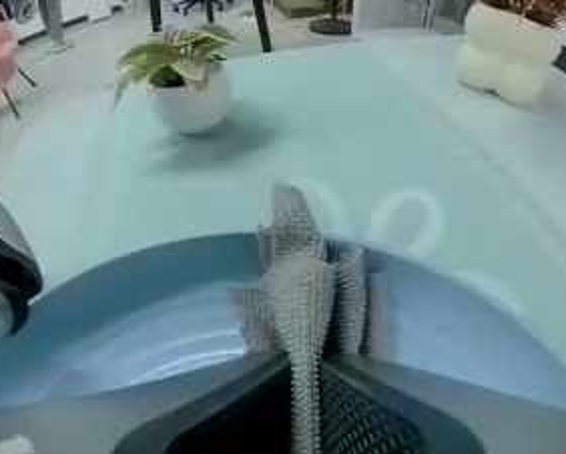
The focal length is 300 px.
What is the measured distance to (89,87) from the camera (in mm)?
1953

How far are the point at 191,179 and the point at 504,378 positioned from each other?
0.196m

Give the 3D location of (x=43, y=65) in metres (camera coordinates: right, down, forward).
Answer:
(-2.513, -1.597, 2.432)

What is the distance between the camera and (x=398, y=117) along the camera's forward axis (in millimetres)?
223

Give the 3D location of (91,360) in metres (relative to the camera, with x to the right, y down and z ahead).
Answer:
(-0.083, 0.059, 0.116)

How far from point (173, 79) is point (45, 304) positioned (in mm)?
155

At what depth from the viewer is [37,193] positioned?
0.199 metres

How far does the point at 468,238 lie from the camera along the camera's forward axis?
152 mm

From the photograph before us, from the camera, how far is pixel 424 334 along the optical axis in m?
0.111

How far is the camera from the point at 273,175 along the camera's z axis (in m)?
0.190

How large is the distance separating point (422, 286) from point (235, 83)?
0.805 ft

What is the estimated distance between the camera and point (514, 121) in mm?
216

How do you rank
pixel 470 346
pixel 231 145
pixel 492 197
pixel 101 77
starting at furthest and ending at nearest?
pixel 101 77
pixel 231 145
pixel 492 197
pixel 470 346

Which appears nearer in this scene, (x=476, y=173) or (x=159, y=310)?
(x=159, y=310)

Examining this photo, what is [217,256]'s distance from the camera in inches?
4.84

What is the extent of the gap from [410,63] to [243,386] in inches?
13.32

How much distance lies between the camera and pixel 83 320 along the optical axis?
4.55 inches

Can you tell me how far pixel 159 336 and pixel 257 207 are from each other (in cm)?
8.7

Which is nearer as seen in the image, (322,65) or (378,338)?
(378,338)

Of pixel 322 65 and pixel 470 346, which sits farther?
pixel 322 65

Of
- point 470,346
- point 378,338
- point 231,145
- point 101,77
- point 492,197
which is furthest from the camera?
point 101,77

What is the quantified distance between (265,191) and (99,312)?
11.0 cm

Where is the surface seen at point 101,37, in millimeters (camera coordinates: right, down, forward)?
(-2032, -2024, 2694)
